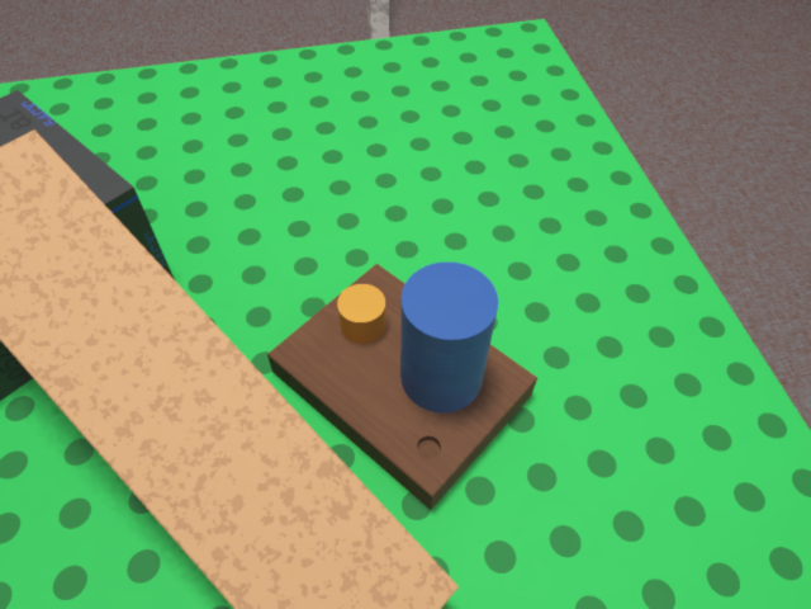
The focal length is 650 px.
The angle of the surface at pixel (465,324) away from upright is 90 degrees.
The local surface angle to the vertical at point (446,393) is 0 degrees.
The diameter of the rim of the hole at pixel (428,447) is 10 mm.
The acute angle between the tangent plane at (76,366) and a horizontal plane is 19 degrees.
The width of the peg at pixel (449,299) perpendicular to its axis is 35 mm.
